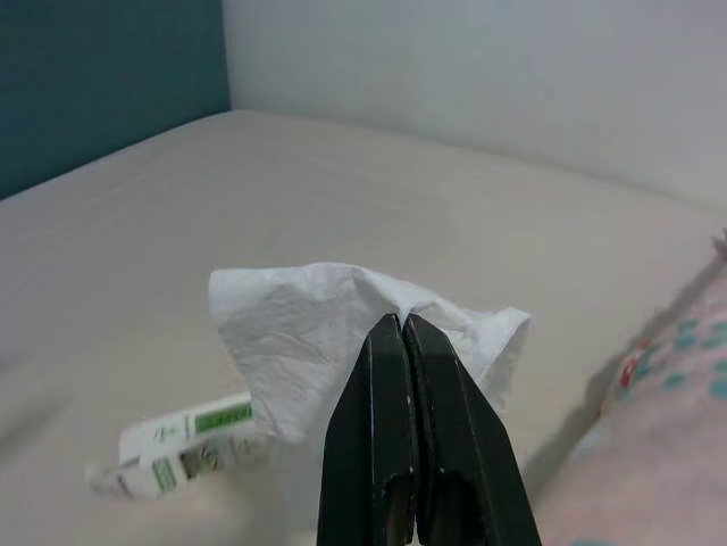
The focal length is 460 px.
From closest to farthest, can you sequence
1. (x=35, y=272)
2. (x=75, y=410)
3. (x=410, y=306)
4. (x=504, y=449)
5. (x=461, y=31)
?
1. (x=504, y=449)
2. (x=410, y=306)
3. (x=75, y=410)
4. (x=35, y=272)
5. (x=461, y=31)

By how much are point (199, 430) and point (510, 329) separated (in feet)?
0.821

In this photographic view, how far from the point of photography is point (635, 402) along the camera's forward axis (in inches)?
10.70

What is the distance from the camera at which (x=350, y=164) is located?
78.6 centimetres

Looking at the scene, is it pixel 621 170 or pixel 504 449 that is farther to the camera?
pixel 621 170

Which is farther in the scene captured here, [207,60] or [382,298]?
[207,60]

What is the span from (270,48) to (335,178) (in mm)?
370

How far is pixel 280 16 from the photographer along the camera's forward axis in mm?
890

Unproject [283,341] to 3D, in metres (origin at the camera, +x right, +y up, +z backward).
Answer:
(-0.023, -0.021, -0.133)

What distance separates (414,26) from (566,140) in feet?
1.100

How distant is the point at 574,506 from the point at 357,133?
0.771 metres

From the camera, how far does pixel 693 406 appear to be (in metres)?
0.244

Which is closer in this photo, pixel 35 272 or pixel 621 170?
pixel 35 272

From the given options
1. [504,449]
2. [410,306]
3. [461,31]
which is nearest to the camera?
[504,449]

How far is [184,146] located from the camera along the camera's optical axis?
82.3 cm

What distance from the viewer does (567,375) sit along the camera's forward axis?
0.380 m

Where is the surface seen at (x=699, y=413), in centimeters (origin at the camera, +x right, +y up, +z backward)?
(17.2, -7.5, -23.9)

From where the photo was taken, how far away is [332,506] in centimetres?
6.4

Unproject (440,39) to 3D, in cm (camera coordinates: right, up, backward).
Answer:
(13.3, 40.3, -81.4)

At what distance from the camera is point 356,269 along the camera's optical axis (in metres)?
0.123

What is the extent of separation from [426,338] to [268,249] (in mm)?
474

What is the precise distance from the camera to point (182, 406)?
358 mm

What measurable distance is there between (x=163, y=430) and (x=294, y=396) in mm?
215
